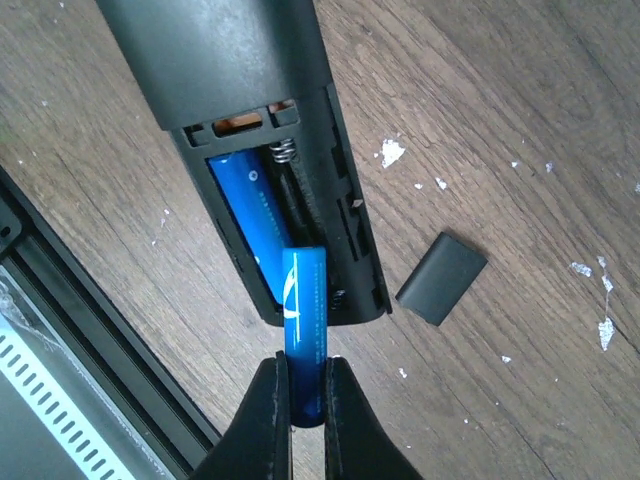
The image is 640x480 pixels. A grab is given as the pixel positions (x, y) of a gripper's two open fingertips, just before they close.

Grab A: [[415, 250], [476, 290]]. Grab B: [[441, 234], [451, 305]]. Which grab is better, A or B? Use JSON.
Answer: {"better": "A", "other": "finger_hits_object"}

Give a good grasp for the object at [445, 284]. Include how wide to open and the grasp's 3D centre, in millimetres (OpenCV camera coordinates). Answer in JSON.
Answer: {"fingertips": [[403, 253], [480, 299]], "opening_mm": 65, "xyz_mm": [92, 27, 290]}

